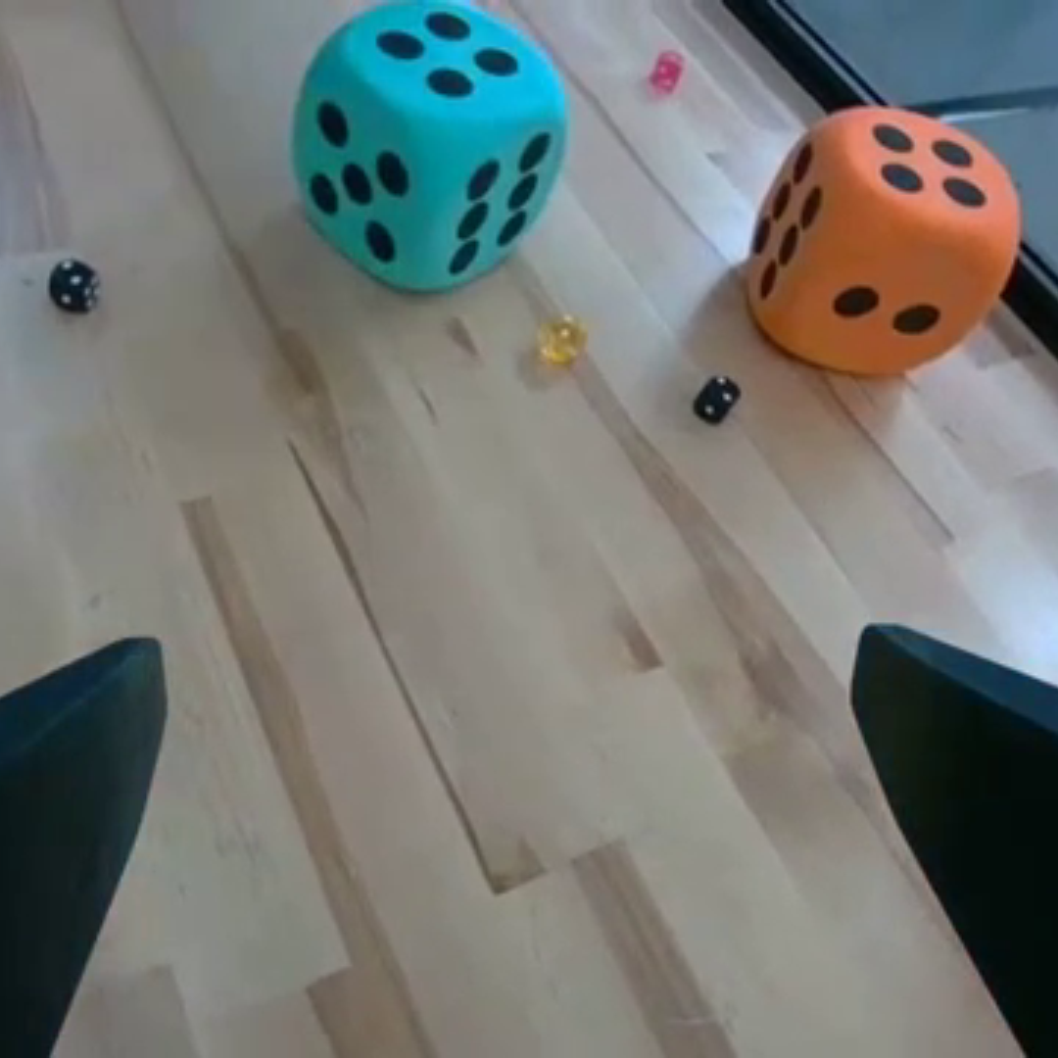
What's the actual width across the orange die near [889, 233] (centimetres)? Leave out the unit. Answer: 10.1
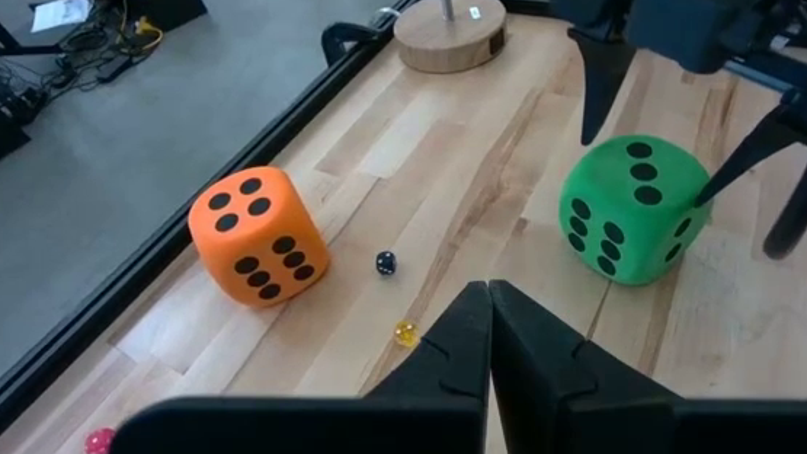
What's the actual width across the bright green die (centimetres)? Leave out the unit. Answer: 9.6
